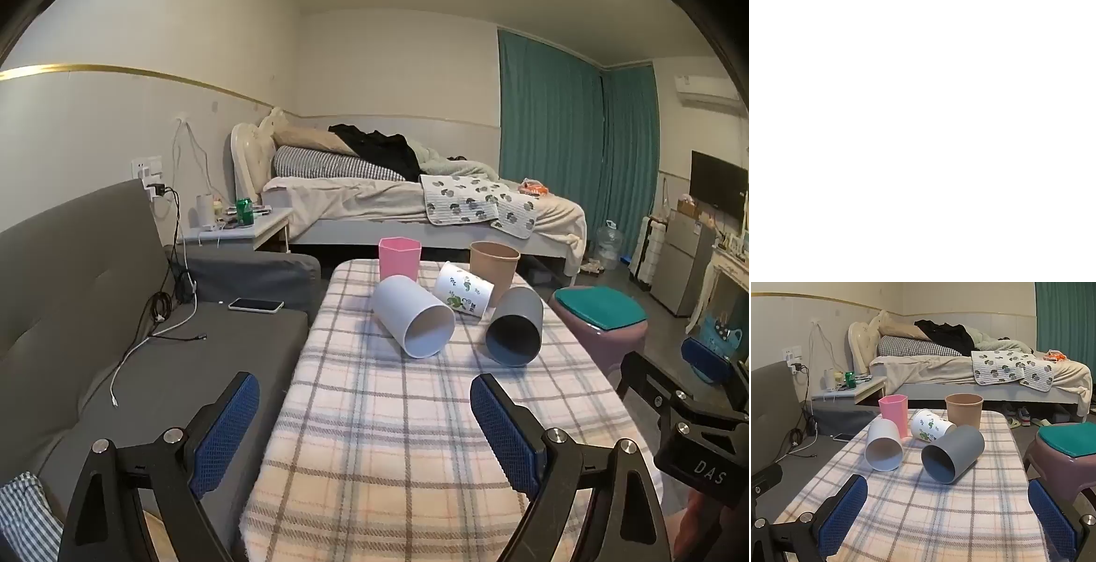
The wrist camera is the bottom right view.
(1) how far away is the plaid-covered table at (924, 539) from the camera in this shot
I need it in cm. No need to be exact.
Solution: about 21 cm
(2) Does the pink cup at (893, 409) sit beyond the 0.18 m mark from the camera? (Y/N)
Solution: Y
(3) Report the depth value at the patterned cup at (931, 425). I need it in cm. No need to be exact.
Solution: about 40 cm
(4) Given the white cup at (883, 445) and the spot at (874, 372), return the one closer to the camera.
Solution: the white cup at (883, 445)
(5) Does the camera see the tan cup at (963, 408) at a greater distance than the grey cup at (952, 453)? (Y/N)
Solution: Y
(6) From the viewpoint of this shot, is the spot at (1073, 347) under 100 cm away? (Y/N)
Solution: N
